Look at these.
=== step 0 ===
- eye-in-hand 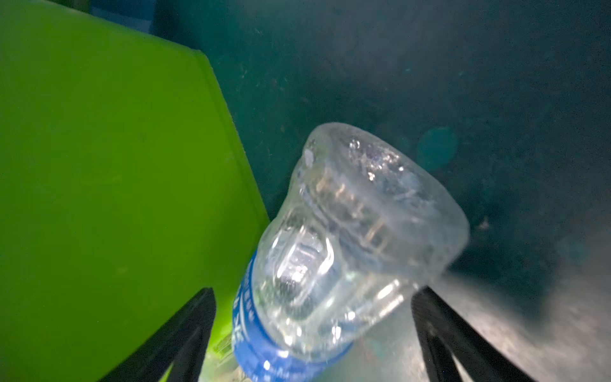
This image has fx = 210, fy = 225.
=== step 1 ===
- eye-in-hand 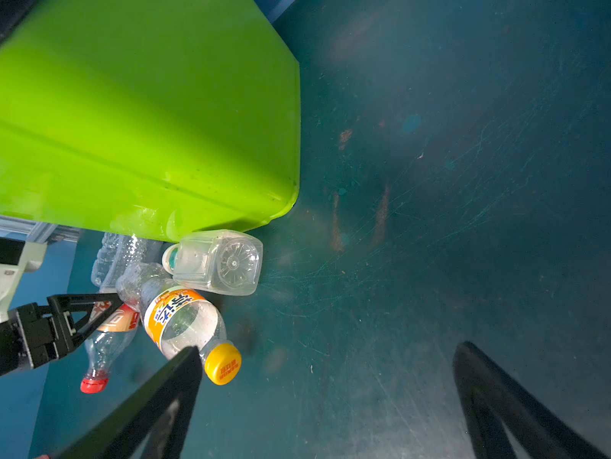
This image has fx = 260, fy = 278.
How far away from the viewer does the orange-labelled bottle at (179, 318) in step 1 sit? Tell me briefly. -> 282 mm, roughly.
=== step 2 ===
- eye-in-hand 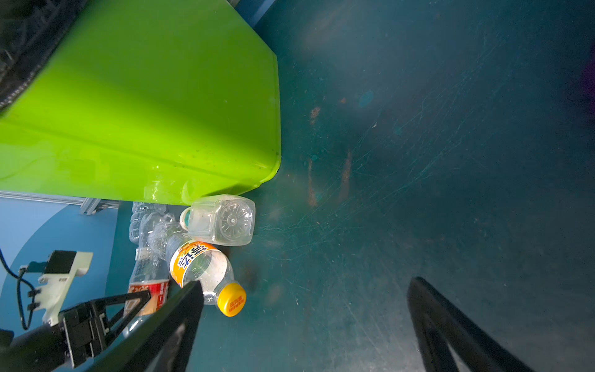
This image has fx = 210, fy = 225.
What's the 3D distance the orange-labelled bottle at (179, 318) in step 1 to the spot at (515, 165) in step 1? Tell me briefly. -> They're about 323 mm apart.
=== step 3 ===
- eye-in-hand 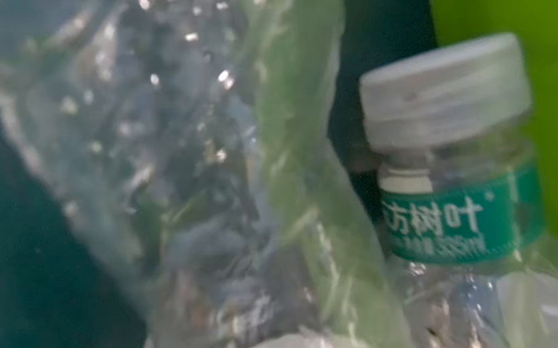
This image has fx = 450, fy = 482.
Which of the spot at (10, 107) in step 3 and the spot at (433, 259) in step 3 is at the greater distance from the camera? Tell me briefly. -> It would be the spot at (433, 259) in step 3.
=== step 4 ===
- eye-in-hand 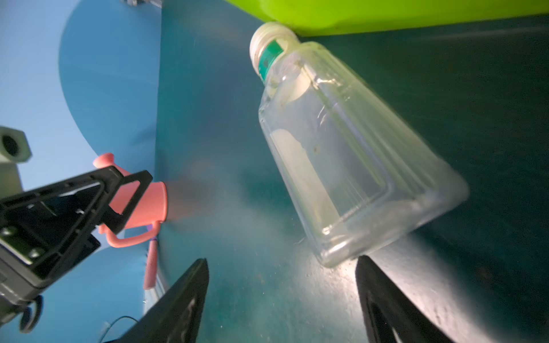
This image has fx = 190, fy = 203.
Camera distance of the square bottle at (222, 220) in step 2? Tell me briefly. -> Maybe 256 mm.
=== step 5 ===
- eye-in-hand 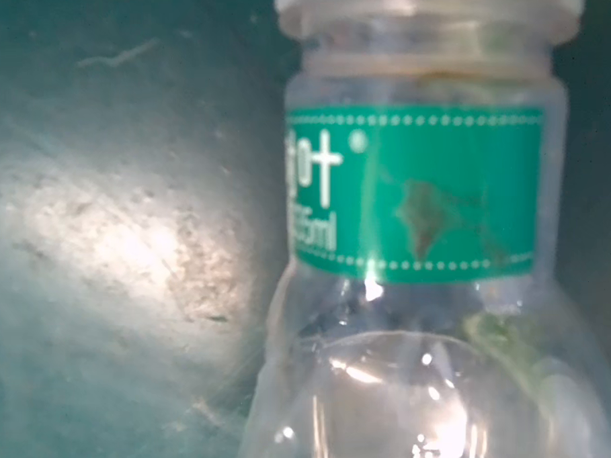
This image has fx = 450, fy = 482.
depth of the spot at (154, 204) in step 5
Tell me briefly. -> Around 100 mm.
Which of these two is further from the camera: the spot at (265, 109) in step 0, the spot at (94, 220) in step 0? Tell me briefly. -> That would be the spot at (265, 109) in step 0.
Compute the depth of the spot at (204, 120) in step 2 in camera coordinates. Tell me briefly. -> Around 207 mm.
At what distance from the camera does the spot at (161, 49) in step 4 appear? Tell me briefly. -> About 544 mm from the camera.
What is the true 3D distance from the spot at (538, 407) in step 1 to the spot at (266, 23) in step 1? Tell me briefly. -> It's about 371 mm.
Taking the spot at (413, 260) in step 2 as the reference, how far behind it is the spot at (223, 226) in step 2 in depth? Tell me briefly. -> Something like 83 mm.
